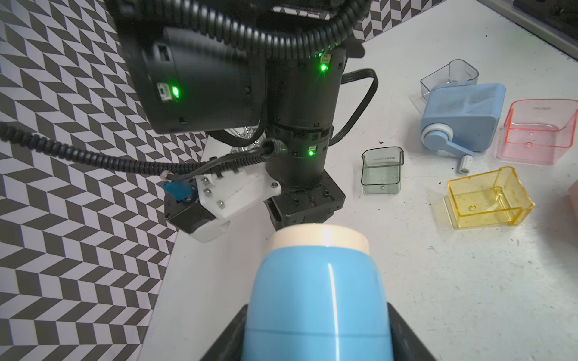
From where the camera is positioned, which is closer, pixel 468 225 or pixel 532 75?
pixel 468 225

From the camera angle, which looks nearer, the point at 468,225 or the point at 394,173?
the point at 468,225

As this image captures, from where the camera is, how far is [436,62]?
35.1 centimetres

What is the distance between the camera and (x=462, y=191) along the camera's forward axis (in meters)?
0.233

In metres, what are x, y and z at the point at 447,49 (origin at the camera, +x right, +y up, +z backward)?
(0.248, 0.237, -0.356)

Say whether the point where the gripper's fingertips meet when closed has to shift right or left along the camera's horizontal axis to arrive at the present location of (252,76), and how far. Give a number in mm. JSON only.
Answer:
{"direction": "left", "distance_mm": 30}

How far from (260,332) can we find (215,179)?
0.423 feet

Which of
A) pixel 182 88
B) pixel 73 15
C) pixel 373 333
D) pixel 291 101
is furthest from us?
pixel 73 15

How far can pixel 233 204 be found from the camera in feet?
0.596

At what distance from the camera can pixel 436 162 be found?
26.8 centimetres

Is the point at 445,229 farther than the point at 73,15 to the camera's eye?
No

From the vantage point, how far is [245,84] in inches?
4.51

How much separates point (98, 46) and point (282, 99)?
20.29 inches

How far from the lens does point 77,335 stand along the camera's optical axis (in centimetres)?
27.9

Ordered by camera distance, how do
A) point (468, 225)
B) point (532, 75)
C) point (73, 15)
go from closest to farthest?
point (468, 225)
point (532, 75)
point (73, 15)

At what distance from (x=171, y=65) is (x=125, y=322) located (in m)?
0.409

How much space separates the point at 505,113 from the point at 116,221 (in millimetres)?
614

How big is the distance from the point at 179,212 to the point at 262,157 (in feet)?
0.257

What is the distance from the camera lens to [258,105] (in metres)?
0.128

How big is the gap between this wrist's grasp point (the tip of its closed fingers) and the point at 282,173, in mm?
110

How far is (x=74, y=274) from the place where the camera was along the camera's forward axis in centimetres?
29.2

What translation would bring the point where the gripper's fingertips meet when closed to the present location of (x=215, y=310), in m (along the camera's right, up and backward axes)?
(-0.134, -0.115, -0.206)

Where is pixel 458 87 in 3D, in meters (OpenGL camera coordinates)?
(0.187, 0.122, -0.248)

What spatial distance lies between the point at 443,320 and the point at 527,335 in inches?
2.36

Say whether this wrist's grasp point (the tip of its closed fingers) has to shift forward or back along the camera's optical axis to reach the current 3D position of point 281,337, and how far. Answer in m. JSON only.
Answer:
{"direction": "back", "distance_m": 0.027}

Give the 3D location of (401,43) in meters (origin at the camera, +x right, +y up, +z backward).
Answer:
(0.197, 0.287, -0.414)

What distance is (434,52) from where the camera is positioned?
36.5 cm
